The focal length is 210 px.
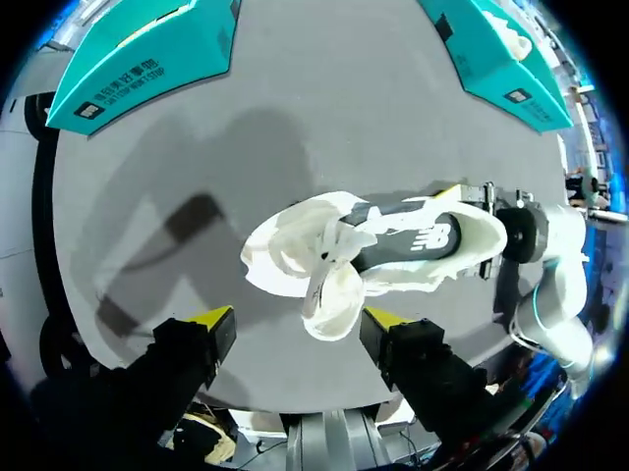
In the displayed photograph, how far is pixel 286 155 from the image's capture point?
243mm

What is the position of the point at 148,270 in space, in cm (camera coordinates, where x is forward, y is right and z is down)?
(26.2, -25.6, 5.8)

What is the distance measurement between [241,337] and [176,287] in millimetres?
125

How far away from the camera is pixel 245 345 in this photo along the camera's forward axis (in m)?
0.282

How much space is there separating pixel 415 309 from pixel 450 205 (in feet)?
0.603

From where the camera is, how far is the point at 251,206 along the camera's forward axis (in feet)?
0.825

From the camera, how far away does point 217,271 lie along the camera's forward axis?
0.864 feet

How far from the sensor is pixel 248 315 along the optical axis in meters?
0.274

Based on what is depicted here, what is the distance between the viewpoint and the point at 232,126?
0.234 metres

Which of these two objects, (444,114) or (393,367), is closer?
(393,367)

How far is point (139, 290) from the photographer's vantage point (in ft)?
0.875

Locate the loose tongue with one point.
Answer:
(332, 299)

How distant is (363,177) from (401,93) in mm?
150

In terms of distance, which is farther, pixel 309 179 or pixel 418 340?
pixel 309 179

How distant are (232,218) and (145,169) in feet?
0.571

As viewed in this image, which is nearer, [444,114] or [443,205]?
[443,205]

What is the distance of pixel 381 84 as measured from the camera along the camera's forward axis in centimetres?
22.6

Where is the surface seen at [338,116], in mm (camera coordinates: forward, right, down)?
(235, 40, -153)
